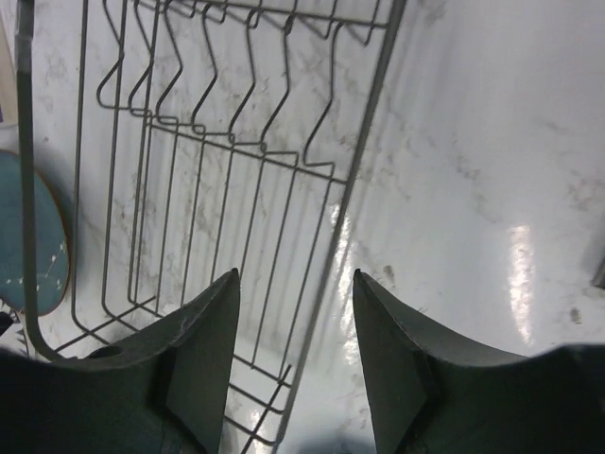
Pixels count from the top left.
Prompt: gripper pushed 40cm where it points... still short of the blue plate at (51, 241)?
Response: No

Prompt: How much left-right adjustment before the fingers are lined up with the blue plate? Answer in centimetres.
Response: left by 31.0

